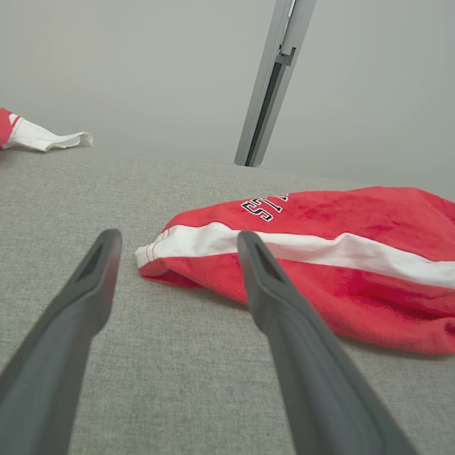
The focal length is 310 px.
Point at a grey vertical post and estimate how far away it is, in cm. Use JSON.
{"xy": [275, 76], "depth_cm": 66.3}
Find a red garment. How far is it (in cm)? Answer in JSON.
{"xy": [421, 282], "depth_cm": 20.8}
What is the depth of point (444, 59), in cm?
63.1
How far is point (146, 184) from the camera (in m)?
0.34
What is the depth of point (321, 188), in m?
0.41
